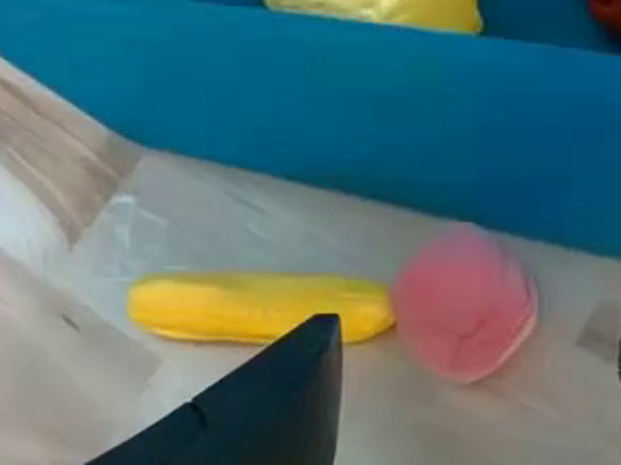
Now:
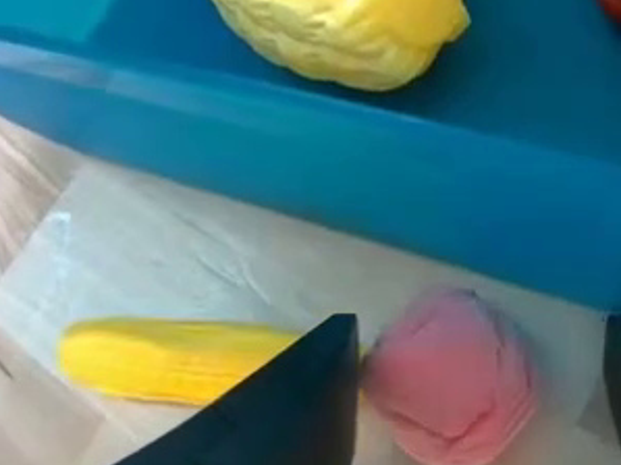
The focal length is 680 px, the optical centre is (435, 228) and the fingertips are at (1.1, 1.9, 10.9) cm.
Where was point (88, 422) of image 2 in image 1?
[148, 367]
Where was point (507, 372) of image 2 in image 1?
[511, 291]
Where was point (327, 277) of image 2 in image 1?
[357, 237]
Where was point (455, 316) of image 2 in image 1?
[469, 246]
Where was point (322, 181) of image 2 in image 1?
[352, 134]
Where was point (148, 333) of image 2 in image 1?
[210, 281]
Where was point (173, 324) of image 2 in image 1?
[231, 275]
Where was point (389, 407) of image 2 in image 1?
[405, 332]
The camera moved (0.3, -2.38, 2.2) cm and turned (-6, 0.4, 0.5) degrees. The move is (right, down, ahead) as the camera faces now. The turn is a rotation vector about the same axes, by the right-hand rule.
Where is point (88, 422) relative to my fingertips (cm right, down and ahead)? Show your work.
Same point in image 1: (148, 367)
Lens distortion: small
With the camera's turn undone = (148, 367) rotated by (6, -0.4, -0.5) degrees = (148, 297)
Parallax in y = 297 - 422 = -125 px
Pixels from centre = 297 - 228 = 69 px
Depth = (focal length × move down - pixels from centre × move ahead) / parallax = (680 × (-2.38) - 69 × 2.2) / (-125) = (-1618.4 - 151.8) / (-125) = -1770.2 / (-125) = 14.2 cm
Right of the camera = (x - centre x) × depth / focal length = (88 - 435) × 14.2 / 680 = -7.2 cm
Down from the camera = (y - centre y) × depth / focal length = (422 - 228) × 14.2 / 680 = 4.1 cm
From the fingertips = (right, down, depth) - fingertips = (-7.2, 4.1, 14.2) - (1.1, 1.9, 10.9) = (-8.3, 2.2, 3.3) cm
Between the fingers? no
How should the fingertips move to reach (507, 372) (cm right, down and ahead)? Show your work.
Same point in image 1: (511, 291)
Lens distortion: small
With the camera's turn undone = (511, 291) rotated by (6, -0.4, -0.5) degrees = (506, 219)
Parallax in y = 219 - 372 = -153 px
Pixels from centre = 219 - 228 = -9 px
Depth = (focal length × move down - pixels from centre × move ahead) / parallax = (680 × (-2.38) - (-9) × 2.2) / (-153) = (-1618.4 - (-19.8)) / (-153) = -1598.6 / (-153) = 10.4 cm
Right of the camera = (x - centre x) × depth / focal length = (507 - 435) × 10.4 / 680 = 1.1 cm
Down from the camera = (y - centre y) × depth / focal length = (372 - 228) × 10.4 / 680 = 2.2 cm
From the fingertips = (right, down, depth) - fingertips = (1.1, 2.2, 10.4) - (1.1, 1.9, 10.9) = (0.0, 0.3, -0.5) cm
Between the fingers? yes
